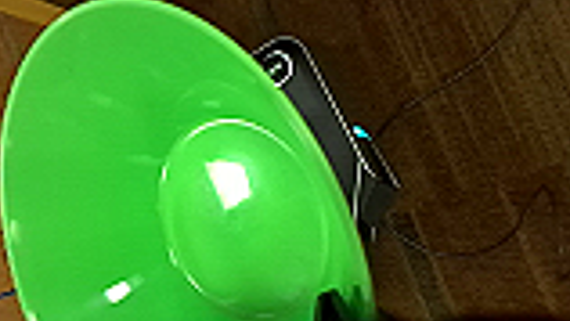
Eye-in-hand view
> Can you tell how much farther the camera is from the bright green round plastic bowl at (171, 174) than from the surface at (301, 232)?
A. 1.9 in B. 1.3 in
B.
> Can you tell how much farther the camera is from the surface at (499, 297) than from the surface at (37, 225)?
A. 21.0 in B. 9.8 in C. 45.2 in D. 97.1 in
A.
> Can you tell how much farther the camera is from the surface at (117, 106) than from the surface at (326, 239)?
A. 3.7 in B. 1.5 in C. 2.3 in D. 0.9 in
D.
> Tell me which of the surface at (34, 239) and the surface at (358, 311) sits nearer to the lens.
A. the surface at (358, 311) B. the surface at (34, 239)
A.
